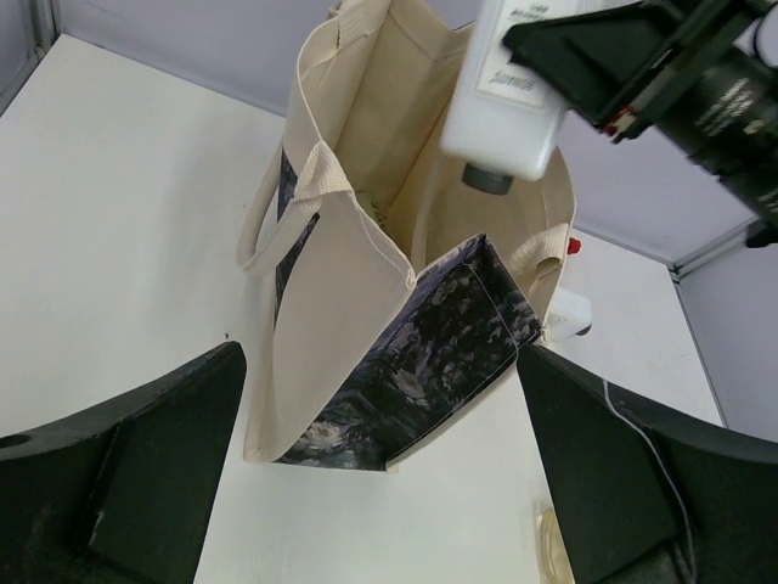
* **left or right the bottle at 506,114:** right
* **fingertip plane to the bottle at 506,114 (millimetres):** 201
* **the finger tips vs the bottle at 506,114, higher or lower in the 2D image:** lower
